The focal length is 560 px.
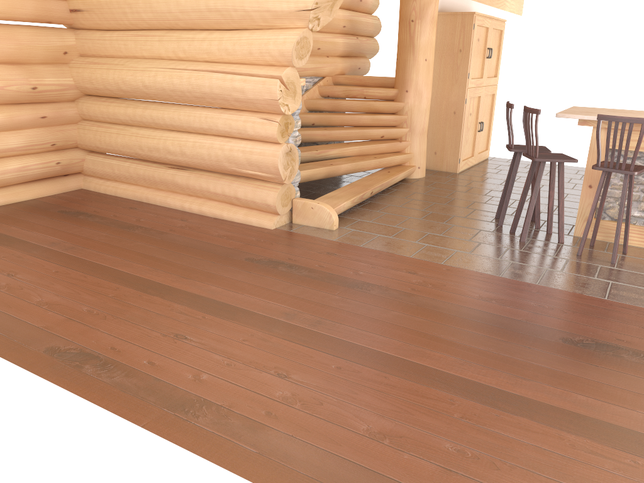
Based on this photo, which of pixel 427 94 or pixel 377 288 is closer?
pixel 377 288

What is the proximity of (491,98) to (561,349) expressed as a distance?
24.0 ft

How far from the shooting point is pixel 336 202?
620 centimetres

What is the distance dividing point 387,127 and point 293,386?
5.87 m

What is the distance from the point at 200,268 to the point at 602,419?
316 centimetres

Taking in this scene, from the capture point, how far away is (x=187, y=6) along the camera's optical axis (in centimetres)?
575

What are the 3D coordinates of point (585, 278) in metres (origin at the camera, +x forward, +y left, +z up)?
(4.76, -2.25, -0.32)

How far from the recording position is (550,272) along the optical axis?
16.0ft

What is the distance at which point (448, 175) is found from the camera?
8.79 meters

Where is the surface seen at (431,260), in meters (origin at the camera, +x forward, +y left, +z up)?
(5.07, -1.00, -0.17)

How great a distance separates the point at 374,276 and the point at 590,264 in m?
2.06

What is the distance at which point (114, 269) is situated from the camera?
466 centimetres

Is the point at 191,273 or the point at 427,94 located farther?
the point at 427,94

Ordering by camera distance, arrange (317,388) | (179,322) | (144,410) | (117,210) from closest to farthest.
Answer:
(144,410)
(317,388)
(179,322)
(117,210)

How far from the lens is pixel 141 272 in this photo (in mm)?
4620

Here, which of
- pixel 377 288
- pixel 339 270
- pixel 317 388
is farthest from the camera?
pixel 339 270

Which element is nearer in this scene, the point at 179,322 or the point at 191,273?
the point at 179,322

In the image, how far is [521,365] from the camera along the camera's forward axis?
338 cm

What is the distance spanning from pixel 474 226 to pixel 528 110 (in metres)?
1.37

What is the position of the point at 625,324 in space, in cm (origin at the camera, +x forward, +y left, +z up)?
(395, -215, -59)

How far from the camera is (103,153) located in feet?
23.6

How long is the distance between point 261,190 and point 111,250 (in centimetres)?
163

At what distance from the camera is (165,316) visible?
3.87 m
